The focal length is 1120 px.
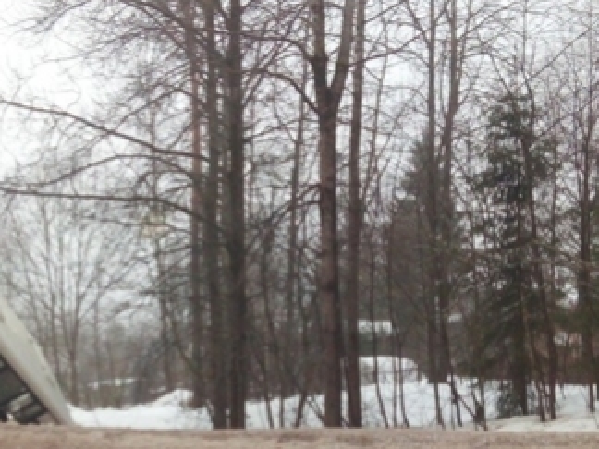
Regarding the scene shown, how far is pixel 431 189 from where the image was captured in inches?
857

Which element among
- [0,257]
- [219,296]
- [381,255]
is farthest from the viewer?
[0,257]

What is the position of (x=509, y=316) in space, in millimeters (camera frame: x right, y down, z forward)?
(3796, 1688, 20787)

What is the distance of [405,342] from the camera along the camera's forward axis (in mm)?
26100

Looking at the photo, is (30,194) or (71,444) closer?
(71,444)

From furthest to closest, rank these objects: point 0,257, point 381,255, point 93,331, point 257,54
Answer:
1. point 93,331
2. point 0,257
3. point 381,255
4. point 257,54

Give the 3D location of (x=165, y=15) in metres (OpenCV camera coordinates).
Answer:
(-1.77, -2.77, 14.81)

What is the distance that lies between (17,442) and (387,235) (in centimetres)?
1327

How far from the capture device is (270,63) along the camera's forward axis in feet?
51.9

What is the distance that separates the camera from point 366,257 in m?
24.1

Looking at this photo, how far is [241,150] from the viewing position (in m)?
18.3

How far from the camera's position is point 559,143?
65.7 feet

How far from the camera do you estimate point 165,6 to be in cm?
1462

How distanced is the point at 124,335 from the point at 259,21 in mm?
34441

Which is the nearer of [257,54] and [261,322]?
[257,54]

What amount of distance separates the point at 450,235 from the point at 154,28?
27.5 feet

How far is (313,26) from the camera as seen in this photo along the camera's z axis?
15173 millimetres

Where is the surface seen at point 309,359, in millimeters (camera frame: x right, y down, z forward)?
(213, 2860, 23771)

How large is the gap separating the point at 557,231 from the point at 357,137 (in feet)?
13.3

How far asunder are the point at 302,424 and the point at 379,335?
631 centimetres

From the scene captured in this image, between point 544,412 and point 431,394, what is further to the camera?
point 431,394

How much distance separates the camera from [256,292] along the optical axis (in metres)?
22.1

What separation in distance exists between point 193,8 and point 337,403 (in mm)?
6059
